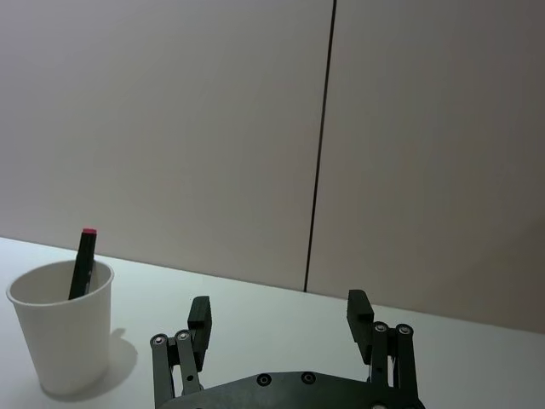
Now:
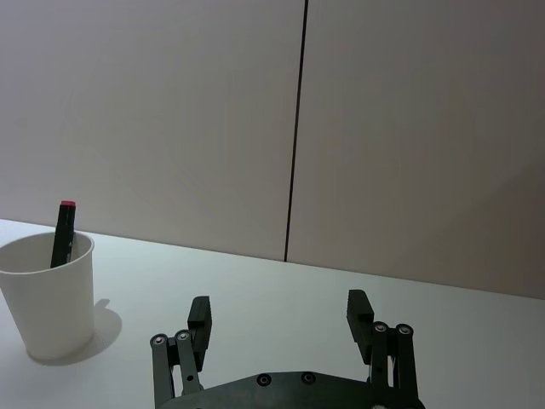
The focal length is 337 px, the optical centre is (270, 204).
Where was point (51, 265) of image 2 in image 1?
[69, 296]
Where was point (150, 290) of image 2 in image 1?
[166, 320]
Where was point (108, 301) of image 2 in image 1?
[124, 330]
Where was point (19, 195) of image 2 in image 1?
[41, 219]
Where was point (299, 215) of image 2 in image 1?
[320, 243]
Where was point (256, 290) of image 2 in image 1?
[276, 323]
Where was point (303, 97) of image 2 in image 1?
[325, 125]
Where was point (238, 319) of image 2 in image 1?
[257, 355]
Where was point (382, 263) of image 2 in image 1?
[408, 296]
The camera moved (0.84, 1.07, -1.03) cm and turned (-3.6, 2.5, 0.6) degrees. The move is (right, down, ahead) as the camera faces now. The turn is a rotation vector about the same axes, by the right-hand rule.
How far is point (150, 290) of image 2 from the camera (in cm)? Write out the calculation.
Same point in image 1: (166, 320)
Lens distortion: small
Corrected for the turn = (166, 320) rotated by (3.6, -2.5, -0.6) degrees = (153, 299)
Shift in y = 299 - 290 = 9 px, too small to triangulate
Depth by eye ≈ 46.8 cm
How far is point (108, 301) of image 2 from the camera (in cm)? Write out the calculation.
Same point in image 1: (124, 330)
Lens distortion: small
Corrected for the turn = (124, 330) rotated by (3.6, -2.5, -0.6) degrees = (111, 310)
Shift in y = 310 - 301 = 9 px, too small to triangulate
Depth by eye ≈ 44.2 cm
